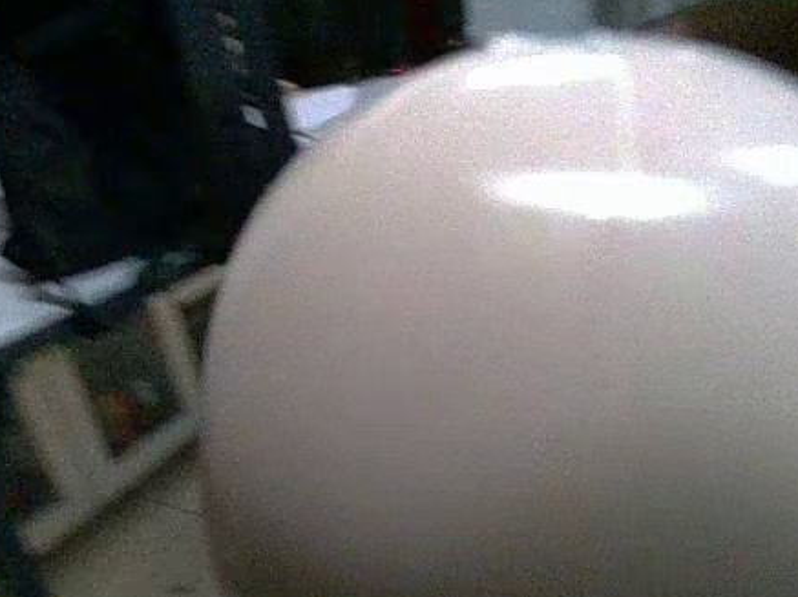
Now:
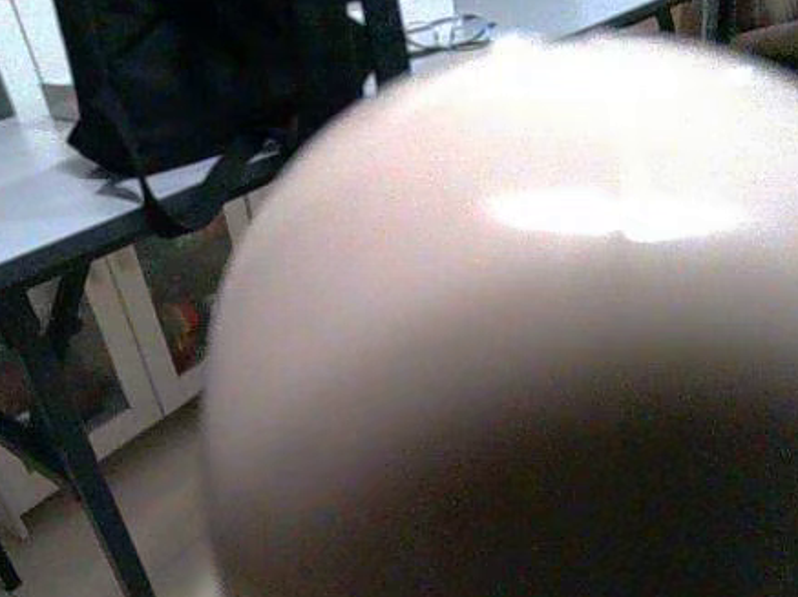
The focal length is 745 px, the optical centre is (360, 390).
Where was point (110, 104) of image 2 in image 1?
[31, 213]
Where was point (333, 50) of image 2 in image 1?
[238, 154]
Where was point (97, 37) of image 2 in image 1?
[17, 155]
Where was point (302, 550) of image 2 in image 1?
moved
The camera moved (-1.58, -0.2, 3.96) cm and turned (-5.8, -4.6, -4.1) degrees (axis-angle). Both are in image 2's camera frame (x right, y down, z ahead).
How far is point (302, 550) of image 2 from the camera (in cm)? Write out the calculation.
Same point in image 1: it moved, so can't triangulate
Estimated depth ≈ 8.1 cm
